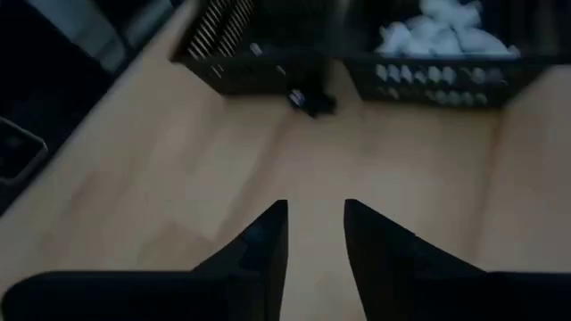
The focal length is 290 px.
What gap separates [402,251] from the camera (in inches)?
2.60

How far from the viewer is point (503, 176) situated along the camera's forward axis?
16.2 centimetres

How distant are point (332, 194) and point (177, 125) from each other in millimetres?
147

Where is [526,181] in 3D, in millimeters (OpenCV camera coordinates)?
(133, 11, 158)

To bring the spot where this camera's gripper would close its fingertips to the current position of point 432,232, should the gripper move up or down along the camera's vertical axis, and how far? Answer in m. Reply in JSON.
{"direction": "down", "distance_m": 0.020}

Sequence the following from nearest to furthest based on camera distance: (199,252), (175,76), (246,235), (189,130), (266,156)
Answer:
(246,235) → (199,252) → (266,156) → (189,130) → (175,76)

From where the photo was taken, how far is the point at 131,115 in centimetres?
26.8

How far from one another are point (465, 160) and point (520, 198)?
0.03 m

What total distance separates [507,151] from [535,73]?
0.05 m

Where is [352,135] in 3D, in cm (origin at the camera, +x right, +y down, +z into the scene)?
(4.7, -1.9, 20.0)

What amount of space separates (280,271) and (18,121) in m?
0.29

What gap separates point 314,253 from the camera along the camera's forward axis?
16.8cm

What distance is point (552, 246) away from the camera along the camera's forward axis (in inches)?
5.57

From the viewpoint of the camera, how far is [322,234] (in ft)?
0.56

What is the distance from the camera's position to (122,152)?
24.6 centimetres

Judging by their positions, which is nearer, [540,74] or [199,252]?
[540,74]

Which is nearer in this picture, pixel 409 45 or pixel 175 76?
pixel 409 45

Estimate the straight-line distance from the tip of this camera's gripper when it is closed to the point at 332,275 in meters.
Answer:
0.07

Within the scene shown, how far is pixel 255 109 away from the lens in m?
0.23

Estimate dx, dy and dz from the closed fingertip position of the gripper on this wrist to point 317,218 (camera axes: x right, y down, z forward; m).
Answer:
(0.009, 0.016, 0.069)

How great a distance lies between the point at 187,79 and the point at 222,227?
0.15m

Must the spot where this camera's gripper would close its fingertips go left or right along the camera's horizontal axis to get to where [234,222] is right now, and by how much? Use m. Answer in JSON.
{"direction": "left", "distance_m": 0.044}

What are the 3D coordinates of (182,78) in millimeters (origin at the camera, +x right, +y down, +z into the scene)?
(-98, -80, 275)

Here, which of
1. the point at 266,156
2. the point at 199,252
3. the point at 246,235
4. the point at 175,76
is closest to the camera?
the point at 246,235

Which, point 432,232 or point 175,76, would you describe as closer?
point 432,232

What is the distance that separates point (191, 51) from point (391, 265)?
0.20 meters

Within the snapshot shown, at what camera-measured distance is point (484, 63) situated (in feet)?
0.46
